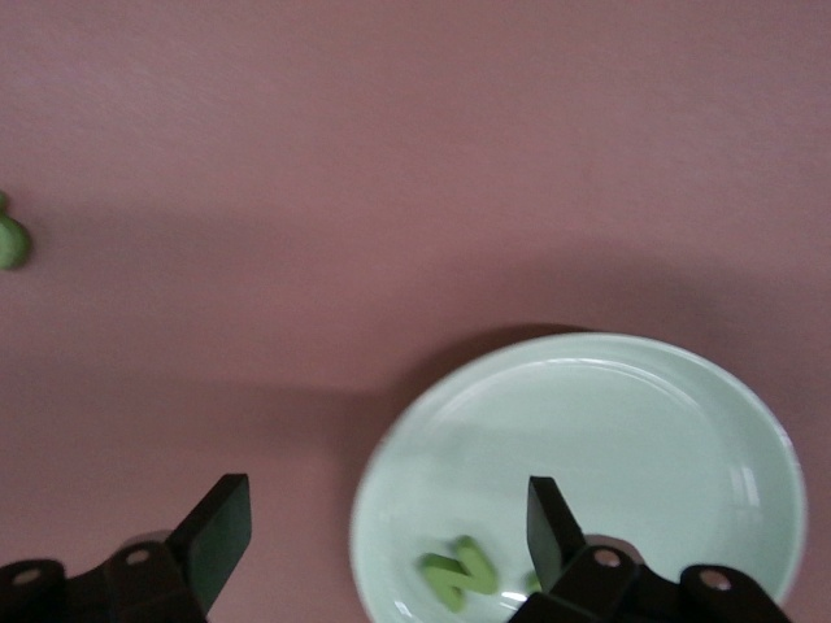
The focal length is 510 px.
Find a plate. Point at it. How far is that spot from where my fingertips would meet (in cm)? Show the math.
Where the fingertips would meet: at (388, 507), depth ≈ 16.4 cm
Plate: at (668, 457), depth ≈ 23.5 cm
Forward = object depth - fingertip depth = 23.5 - 16.4 = 7.1 cm
Right of the fingertips ≈ 12.7 cm
Down from the fingertips ≈ 0.4 cm
Total distance = sqrt(forward^2 + right^2 + down^2) = sqrt(7.1^2 + 12.7^2 + 0.4^2) = 14.6 cm
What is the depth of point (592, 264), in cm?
21.9
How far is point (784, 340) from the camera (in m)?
0.226
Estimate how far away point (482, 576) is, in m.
0.244
